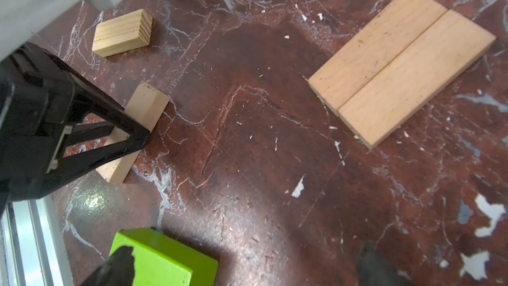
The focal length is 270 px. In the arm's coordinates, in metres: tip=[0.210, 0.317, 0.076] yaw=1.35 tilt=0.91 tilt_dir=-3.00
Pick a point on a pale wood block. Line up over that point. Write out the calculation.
Pale wood block: pixel (455, 42)
Going straight down, the gripper lands at: (289, 241)
Gap right in the picture ≈ 0.096 m
Gap up in the picture ≈ 0.088 m
Picture right, in the arm's axes = (cos(yaw), sin(yaw)) = (cos(1.35), sin(1.35)) = (0.219, 0.976)
Picture up, in the arm's axes = (-sin(yaw), cos(yaw)) = (-0.976, 0.219)
Move = gap right × picture right + gap up × picture up = 0.096 × (0.219, 0.976) + 0.088 × (-0.976, 0.219) = (-0.065, 0.113) m
New position = tip + move = (0.210, 0.317) + (-0.065, 0.113) = (0.145, 0.430) m
Length of the move = √((-0.065)² + 0.113²) = 0.130 m
Already lined up (within 0.02 m)? 0.130 ≥ 0.02, so no
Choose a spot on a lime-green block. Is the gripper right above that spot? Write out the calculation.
Lime-green block: pixel (175, 273)
Going straight down, the gripper lands at: (289, 241)
Gap right in the picture ≈ -0.056 m
Gap up in the picture ≈ -0.014 m
Picture right, in the arm's axes = (cos(yaw), sin(yaw)) = (cos(1.35), sin(1.35)) = (0.219, 0.976)
Picture up, in the arm's axes = (-sin(yaw), cos(yaw)) = (-0.976, 0.219)
Move = gap right × picture right + gap up × picture up = -0.056 × (0.219, 0.976) + (-0.014) × (-0.976, 0.219) = (0.001, -0.058) m
New position = tip + move = (0.210, 0.317) + (0.001, -0.058) = (0.211, 0.259) m
Length of the move = √(0.001² + (-0.058)²) = 0.058 m
Lined up (within 0.02 m)? 0.058 ≥ 0.02, so no
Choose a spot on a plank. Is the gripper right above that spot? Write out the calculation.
Plank: pixel (123, 33)
Going straight down, the gripper lands at: (289, 241)
Gap right in the picture ≈ -0.141 m
Gap up in the picture ≈ 0.161 m
Picture right, in the arm's axes = (cos(yaw), sin(yaw)) = (cos(1.35), sin(1.35)) = (0.219, 0.976)
Picture up, in the arm's axes = (-sin(yaw), cos(yaw)) = (-0.976, 0.219)
Move = gap right × picture right + gap up × picture up = -0.141 × (0.219, 0.976) + 0.161 × (-0.976, 0.219) = (-0.188, -0.102) m
New position = tip + move = (0.210, 0.317) + (-0.188, -0.102) = (0.022, 0.215) m
Length of the move = √((-0.188)² + (-0.102)²) = 0.214 m
Lined up (within 0.02 m)? 0.214 ≥ 0.02, so no
